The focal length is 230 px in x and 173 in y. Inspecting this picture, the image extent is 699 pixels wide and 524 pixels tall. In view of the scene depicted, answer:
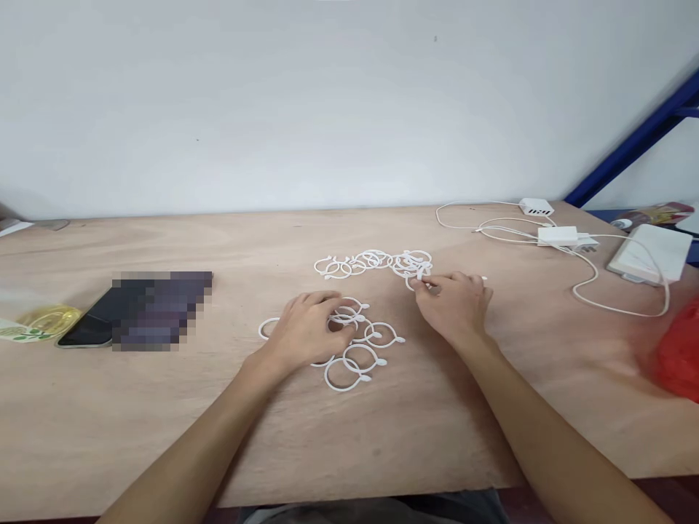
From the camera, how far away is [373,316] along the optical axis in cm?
34.0

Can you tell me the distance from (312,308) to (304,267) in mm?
166

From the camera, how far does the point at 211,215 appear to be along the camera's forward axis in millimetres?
548

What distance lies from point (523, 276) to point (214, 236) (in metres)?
0.618

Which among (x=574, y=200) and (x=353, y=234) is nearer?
(x=353, y=234)

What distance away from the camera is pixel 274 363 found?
0.217 m

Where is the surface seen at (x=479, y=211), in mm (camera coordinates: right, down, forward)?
(327, -172, 598)

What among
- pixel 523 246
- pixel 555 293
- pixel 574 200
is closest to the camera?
pixel 555 293

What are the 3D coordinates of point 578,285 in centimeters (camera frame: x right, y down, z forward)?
(38.1, 5.1, 40.7)

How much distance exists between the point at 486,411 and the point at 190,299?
0.451m

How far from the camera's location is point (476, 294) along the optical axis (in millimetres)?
288

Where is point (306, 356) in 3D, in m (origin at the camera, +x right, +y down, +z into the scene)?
(-0.045, 0.128, 0.229)

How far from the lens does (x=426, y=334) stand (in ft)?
1.066

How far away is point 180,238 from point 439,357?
0.560 m

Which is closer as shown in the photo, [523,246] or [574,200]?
[523,246]

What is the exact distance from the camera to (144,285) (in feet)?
1.177

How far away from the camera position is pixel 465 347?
0.844 ft

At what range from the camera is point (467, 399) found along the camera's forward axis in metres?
0.261

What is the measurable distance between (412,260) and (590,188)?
23.08 inches

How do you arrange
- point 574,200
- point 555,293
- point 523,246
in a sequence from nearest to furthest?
point 555,293 < point 523,246 < point 574,200

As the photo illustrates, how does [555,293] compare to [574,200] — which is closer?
[555,293]

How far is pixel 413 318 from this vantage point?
0.346m

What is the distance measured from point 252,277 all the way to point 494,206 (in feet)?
2.079
